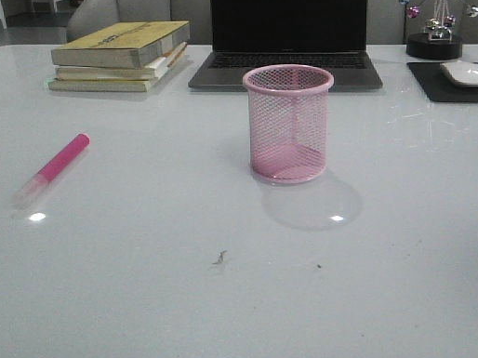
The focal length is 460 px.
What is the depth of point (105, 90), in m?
0.710
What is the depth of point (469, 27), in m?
1.072
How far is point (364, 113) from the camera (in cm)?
63.4
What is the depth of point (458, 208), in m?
0.420
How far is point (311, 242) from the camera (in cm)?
37.7
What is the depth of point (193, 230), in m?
0.393
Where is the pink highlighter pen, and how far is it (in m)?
(82, 139), 0.520 m
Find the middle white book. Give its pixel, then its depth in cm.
(156, 68), 72.5 cm
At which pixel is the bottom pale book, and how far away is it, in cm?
(63, 85), 71.3 cm
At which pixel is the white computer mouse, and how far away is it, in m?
(463, 72), 0.709 m
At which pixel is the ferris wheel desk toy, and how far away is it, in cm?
(436, 40), 88.4 cm
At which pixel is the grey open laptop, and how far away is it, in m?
(298, 3), 0.873 m
